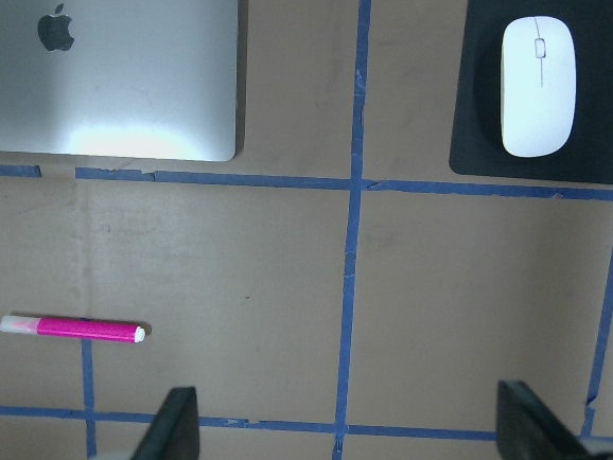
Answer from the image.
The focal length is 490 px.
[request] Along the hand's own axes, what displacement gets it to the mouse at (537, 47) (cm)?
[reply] 17.0 right, 17.2 up, 24.5 forward
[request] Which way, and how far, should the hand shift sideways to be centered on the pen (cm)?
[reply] 24.2 left
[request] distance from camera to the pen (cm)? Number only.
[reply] 45.6
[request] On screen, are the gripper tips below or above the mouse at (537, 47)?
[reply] below
